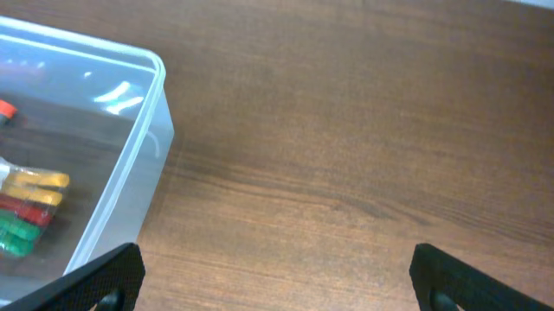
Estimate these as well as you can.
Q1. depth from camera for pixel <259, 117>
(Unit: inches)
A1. 12.8in

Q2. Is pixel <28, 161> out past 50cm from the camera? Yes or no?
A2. no

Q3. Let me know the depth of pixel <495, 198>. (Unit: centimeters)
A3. 31.5cm

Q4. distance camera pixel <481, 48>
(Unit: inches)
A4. 16.8in

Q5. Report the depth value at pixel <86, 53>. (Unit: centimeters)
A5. 22.3cm

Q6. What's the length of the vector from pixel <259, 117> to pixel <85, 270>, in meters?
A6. 0.265m

